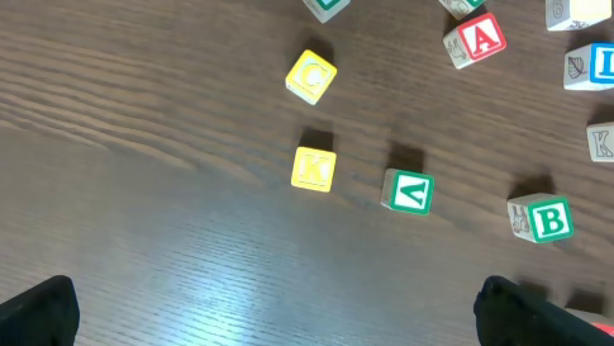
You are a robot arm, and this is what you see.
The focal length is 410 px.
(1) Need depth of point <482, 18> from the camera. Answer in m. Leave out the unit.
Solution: 0.31
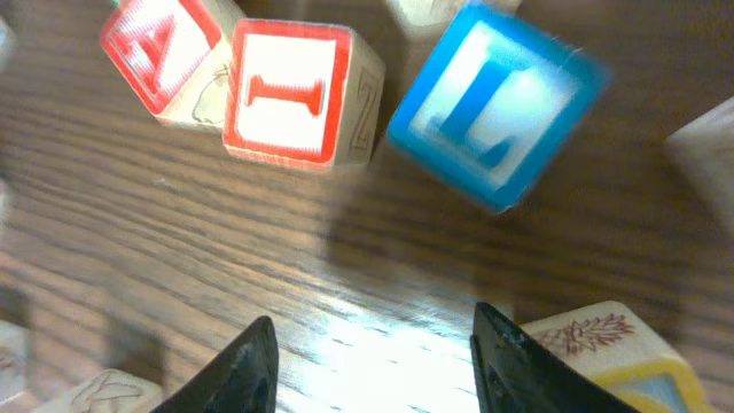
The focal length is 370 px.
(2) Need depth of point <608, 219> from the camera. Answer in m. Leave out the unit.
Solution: 0.09
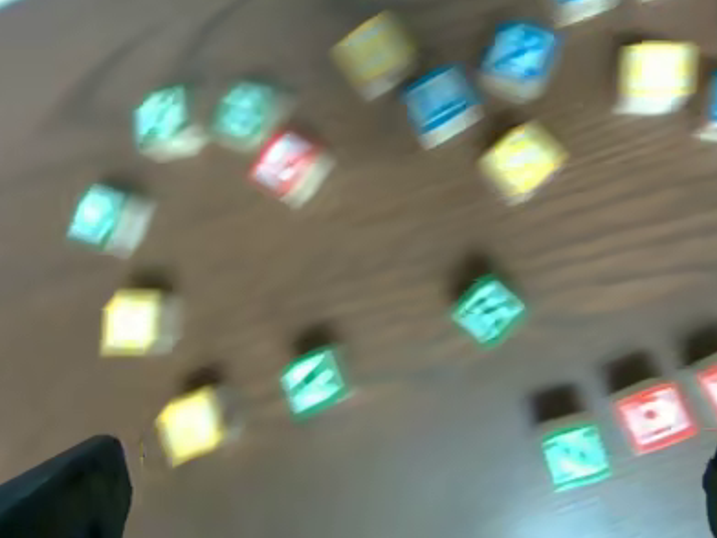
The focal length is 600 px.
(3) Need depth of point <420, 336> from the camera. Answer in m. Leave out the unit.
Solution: 0.36
